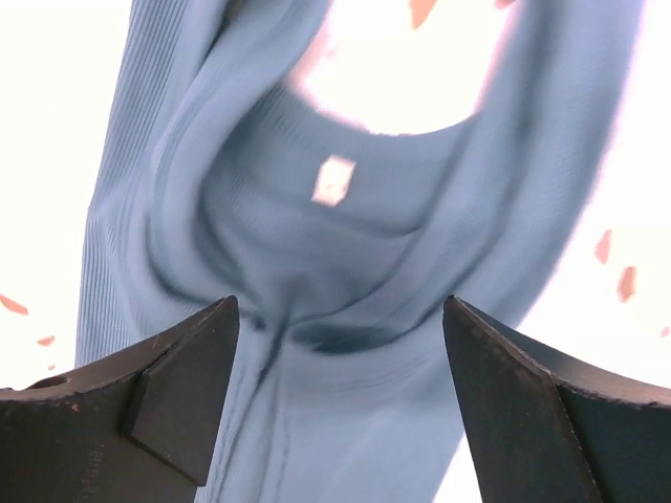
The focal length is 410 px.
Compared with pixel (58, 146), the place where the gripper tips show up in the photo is lower.
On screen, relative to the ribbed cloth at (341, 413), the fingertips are higher.
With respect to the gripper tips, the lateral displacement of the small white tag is 0.3cm to the left.
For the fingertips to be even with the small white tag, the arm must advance 5.8cm.
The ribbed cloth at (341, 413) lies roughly 8.5cm from the fingertips.
